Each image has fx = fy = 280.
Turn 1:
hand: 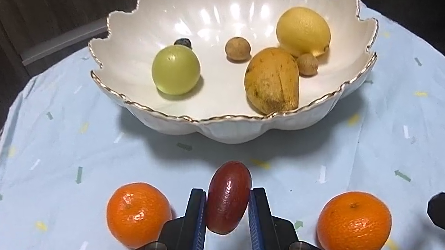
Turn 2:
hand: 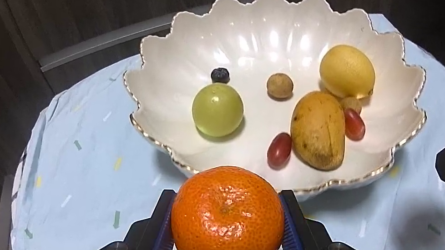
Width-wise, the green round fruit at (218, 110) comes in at 46 mm.
